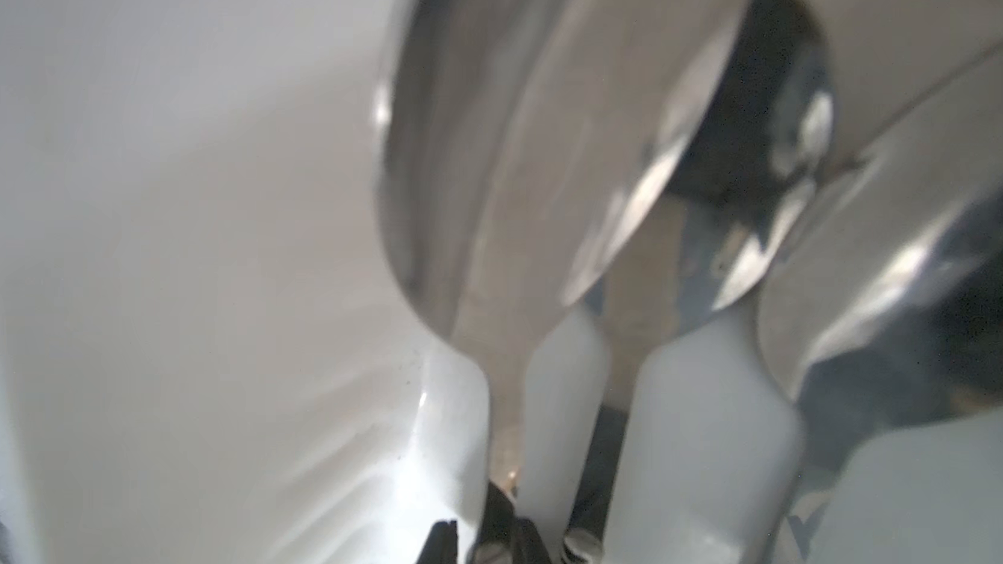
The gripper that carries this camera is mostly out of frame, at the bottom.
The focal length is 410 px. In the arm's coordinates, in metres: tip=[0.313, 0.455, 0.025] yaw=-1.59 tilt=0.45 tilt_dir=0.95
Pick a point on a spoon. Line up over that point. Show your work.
Spoon: at (911, 317)
Spot straight below the gripper: (489, 533)
Offset right in the image ≈ 0.066 m
Offset up in the image ≈ 0.057 m
Image right, in the arm's axes = (cos(yaw), sin(yaw)) = (cos(-1.59), sin(-1.59)) = (-0.019, -1.000)
Image up, in the arm's axes = (-sin(yaw), cos(yaw)) = (1.000, -0.019)
Move = offset right * image right + offset up * image up = 0.066 * (-0.019, -1.000) + 0.057 * (1.000, -0.019) = (0.056, -0.067) m
Target = tip + move = (0.313, 0.455) + (0.056, -0.067) = (0.369, 0.388) m
Distance to move = sqrt(0.056^2 + (-0.067)^2) = 0.087 m
Lined up before the move (within 0.02 m)? 0.087 >= 0.02, so no
